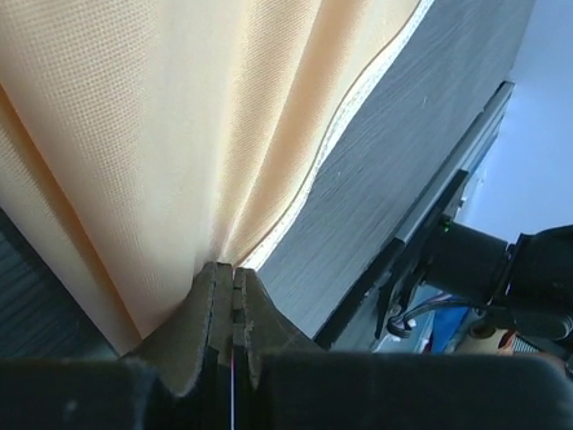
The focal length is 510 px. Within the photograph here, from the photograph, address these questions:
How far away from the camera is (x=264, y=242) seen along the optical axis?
160mm

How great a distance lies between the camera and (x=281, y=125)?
152mm

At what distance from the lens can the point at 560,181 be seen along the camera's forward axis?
2.329 feet

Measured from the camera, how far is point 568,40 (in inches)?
24.00

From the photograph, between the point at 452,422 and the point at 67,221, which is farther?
the point at 67,221

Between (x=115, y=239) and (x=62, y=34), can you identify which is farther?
(x=115, y=239)

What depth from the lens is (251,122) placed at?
0.456ft

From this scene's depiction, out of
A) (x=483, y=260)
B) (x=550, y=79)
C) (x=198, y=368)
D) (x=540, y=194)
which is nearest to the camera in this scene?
(x=198, y=368)

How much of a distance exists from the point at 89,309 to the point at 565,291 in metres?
0.378

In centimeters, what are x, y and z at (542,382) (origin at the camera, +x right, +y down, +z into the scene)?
(1.7, 1.1, 3.5)

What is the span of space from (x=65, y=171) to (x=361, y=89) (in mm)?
126

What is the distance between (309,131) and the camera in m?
0.161

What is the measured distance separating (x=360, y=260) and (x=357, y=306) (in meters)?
0.047

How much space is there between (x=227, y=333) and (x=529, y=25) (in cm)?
65.0

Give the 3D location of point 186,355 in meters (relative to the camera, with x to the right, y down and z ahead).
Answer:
(-0.016, 0.023, 0.080)

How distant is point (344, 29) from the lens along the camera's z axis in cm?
15.8

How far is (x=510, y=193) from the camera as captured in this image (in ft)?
2.478

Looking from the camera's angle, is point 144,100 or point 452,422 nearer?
point 452,422

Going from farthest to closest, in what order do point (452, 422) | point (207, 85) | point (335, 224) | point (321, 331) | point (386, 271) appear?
point (386, 271) > point (321, 331) > point (335, 224) > point (207, 85) > point (452, 422)

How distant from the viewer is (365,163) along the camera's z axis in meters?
0.249

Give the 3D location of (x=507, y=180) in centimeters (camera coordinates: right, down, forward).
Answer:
(31.1, -5.0, 74.7)

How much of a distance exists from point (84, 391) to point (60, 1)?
0.066 metres

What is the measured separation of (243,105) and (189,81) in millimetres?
26
